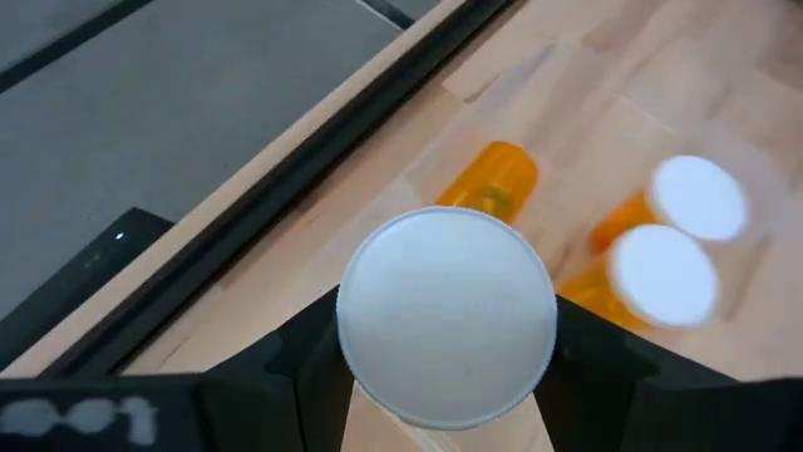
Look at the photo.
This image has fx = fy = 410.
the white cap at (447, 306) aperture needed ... 0.043 m.
